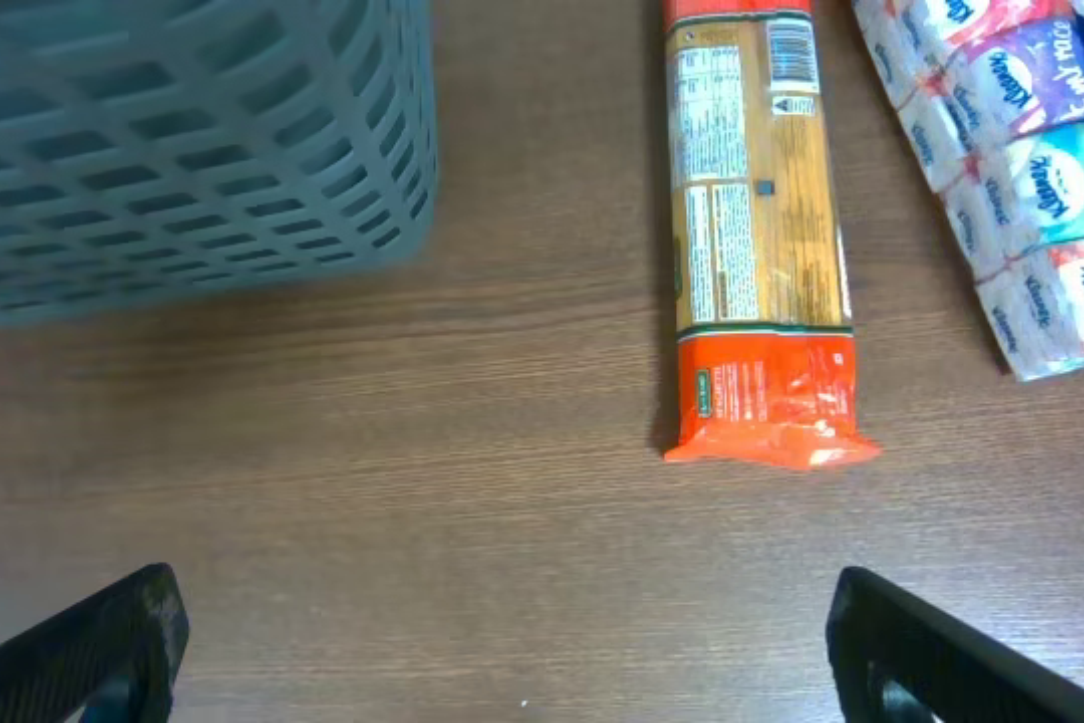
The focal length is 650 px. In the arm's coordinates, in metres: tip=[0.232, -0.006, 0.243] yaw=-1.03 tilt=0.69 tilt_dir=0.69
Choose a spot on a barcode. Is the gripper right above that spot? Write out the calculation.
Barcode: at (791, 43)
Where the gripper would land: (568, 547)
Offset right in the image: about 0.129 m
Offset up in the image: about 0.271 m
Image right, in the arm's axes = (cos(yaw), sin(yaw)) = (cos(-1.03), sin(-1.03)) = (0.515, -0.857)
Image up, in the arm's axes = (-sin(yaw), cos(yaw)) = (0.857, 0.515)
Move = offset right * image right + offset up * image up = 0.129 * (0.515, -0.857) + 0.271 * (0.857, 0.515) = (0.299, 0.029) m
Goal = tip + move = (0.232, -0.006) + (0.299, 0.029) = (0.531, 0.023) m
Distance to move = sqrt(0.299^2 + 0.029^2) = 0.300 m
Lined up (within 0.02 m)? 0.300 >= 0.02, so no
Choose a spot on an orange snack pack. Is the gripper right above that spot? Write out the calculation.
Orange snack pack: at (765, 318)
Where the gripper would land: (568, 547)
Offset right in the image: about 0.101 m
Offset up in the image: about 0.111 m
Image right, in the arm's axes = (cos(yaw), sin(yaw)) = (cos(-1.03), sin(-1.03)) = (0.515, -0.857)
Image up, in the arm's axes = (-sin(yaw), cos(yaw)) = (0.857, 0.515)
Move = offset right * image right + offset up * image up = 0.101 * (0.515, -0.857) + 0.111 * (0.857, 0.515) = (0.147, -0.029) m
Goal = tip + move = (0.232, -0.006) + (0.147, -0.029) = (0.379, -0.035) m
Distance to move = sqrt(0.147^2 + (-0.029)^2) = 0.150 m
Lined up (within 0.02 m)? 0.150 >= 0.02, so no
